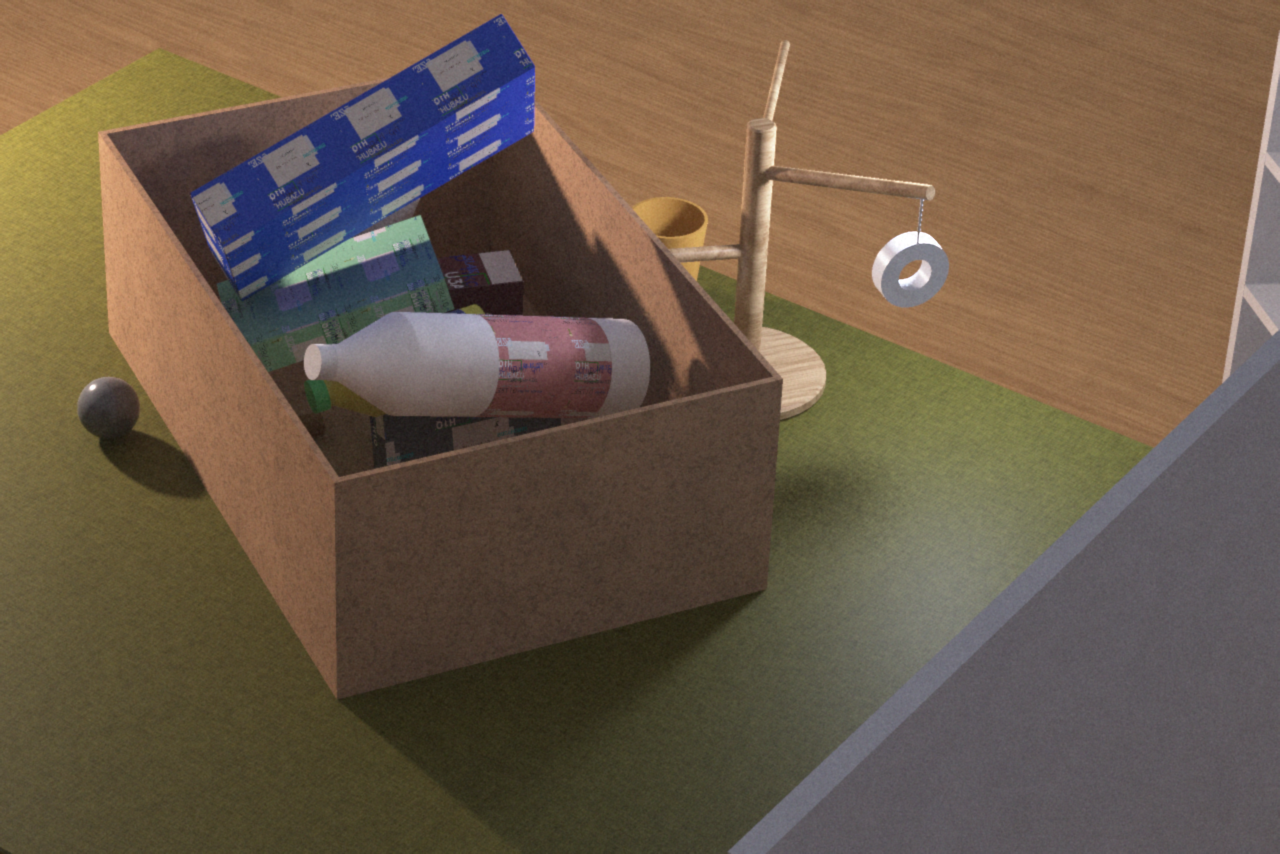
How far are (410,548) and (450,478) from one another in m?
0.07

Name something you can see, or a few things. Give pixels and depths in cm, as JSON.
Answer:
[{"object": "ball", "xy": [108, 407], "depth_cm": 313.1}]

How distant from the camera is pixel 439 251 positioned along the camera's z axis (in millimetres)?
3426

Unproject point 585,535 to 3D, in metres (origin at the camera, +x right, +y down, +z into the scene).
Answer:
(-0.045, 0.090, 2.895)

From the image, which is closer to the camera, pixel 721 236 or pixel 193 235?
pixel 193 235

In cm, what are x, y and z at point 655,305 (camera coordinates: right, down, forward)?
(1.4, -10.8, 309.8)

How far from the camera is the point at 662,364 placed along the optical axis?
122.55 inches

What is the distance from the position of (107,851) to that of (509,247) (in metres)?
0.91

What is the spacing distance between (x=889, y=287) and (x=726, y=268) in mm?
1616

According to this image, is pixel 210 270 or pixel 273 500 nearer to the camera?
pixel 273 500

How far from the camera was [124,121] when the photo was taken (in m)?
3.65

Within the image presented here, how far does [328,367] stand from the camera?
9.461ft

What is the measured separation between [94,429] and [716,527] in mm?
595

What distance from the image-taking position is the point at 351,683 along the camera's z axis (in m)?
2.87

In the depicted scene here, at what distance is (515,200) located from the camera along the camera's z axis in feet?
11.03

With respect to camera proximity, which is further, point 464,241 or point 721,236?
point 721,236

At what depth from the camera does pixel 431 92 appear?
9.619 ft

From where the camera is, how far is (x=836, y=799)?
225.4cm
